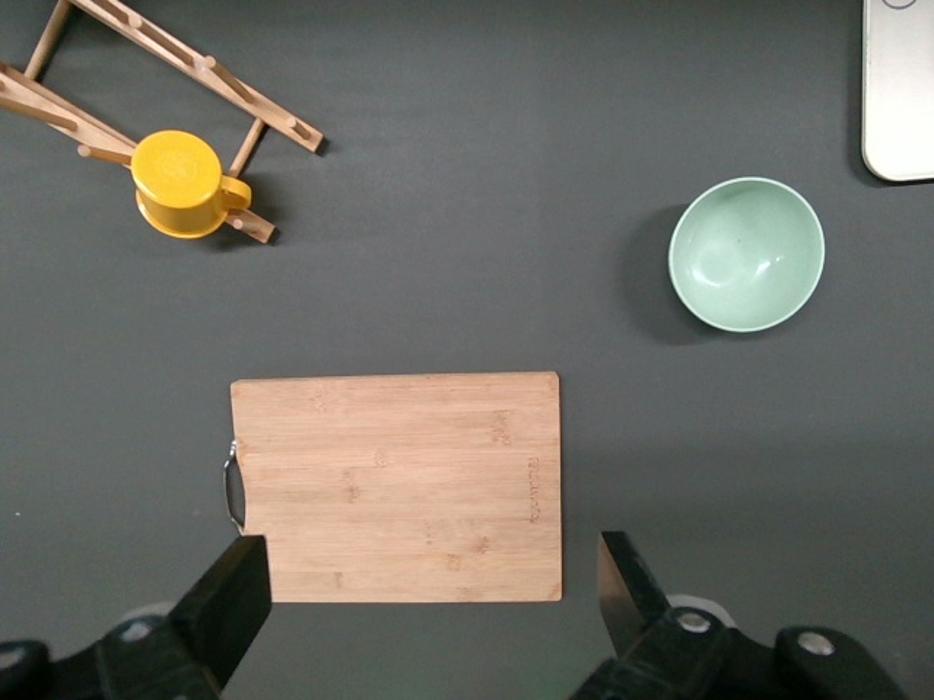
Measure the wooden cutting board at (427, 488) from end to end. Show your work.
True size ~ 32.2 cm
Edges: (246, 491), (559, 486)
Size in pixels = sqrt((559 - 246)**2 + (491 - 486)**2) = 313 px
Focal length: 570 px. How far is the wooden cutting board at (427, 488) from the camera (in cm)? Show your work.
Distance = focal length * true size / size in pixels = 570 * 32.2 / 313 = 58.6 cm
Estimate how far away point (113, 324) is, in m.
0.579
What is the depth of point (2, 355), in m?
0.588
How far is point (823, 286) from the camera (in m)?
0.545
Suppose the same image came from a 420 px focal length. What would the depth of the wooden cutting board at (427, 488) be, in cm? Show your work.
Distance = focal length * true size / size in pixels = 420 * 32.2 / 313 = 43.2 cm
